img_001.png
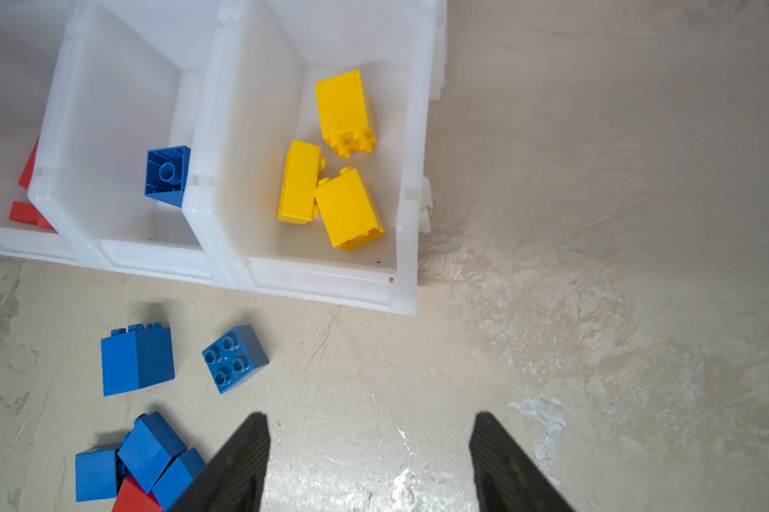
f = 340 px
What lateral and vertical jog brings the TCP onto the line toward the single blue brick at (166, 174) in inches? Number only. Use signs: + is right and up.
-5.8, 0.8
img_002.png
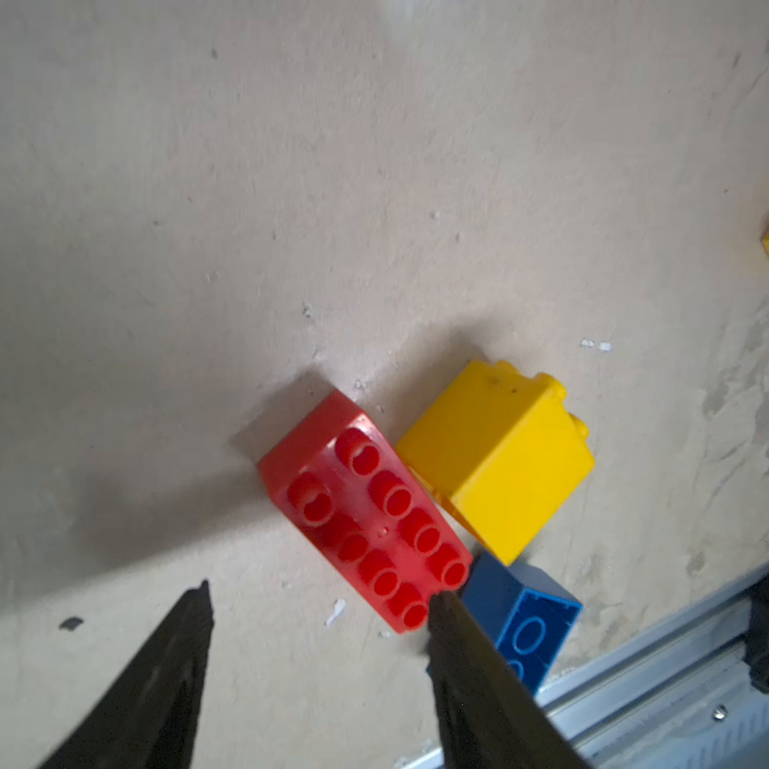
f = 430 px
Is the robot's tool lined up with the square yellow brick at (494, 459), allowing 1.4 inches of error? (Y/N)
N.
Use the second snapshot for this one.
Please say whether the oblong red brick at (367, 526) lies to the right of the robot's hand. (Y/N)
Y.
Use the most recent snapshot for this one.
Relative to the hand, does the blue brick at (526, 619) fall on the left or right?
right
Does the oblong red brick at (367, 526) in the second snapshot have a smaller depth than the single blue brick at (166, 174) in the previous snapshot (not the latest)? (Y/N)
Y.
